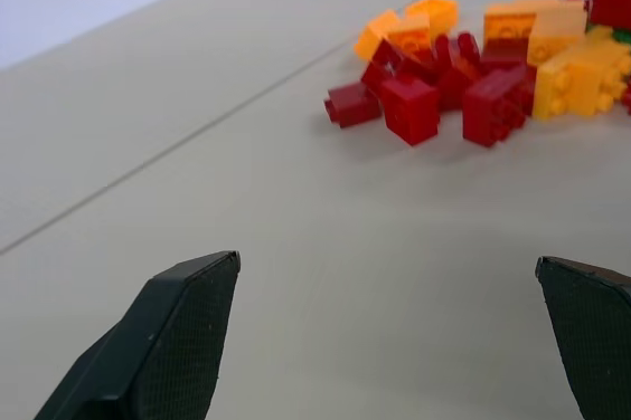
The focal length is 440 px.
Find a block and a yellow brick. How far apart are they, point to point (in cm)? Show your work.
Block: pixel (361, 47), depth: about 34.1 cm
Yellow brick: pixel (439, 8), depth: about 34.0 cm
Difference across the image: about 6.7 cm
Depth difference = 34.1 - 34.0 = 0.1 cm
Straight-line distance = sqrt(difference across the image^2 + depth difference^2) = sqrt(6.7^2 + 0.1^2) = 6.7 cm
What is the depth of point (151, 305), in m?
0.068
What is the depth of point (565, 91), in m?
0.245
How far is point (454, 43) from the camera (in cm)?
30.4
